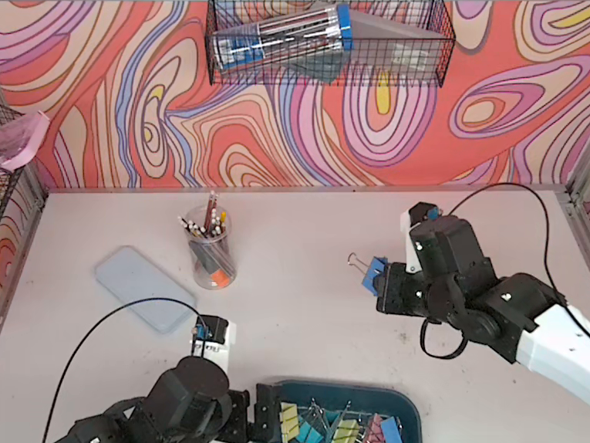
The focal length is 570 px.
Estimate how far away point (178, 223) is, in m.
0.947
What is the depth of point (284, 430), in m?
0.845
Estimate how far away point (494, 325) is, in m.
0.561
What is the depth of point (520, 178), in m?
1.265
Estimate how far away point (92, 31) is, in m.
0.986
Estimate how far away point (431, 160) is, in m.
1.208
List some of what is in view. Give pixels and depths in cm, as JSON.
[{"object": "green yellow binder clip", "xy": [345, 433], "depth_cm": 87.2}, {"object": "pink plastic item", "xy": [11, 145], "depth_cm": 78.6}, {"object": "clear cup with pens", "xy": [207, 231], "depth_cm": 94.5}, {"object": "clear tube with pens", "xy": [318, 33], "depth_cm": 79.7}]
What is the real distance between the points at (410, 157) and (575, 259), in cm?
38.6
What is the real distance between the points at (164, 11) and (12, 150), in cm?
36.6
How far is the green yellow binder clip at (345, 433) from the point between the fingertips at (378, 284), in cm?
24.2
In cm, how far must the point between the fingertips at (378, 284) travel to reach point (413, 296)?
13.1
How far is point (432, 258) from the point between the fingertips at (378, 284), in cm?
20.7
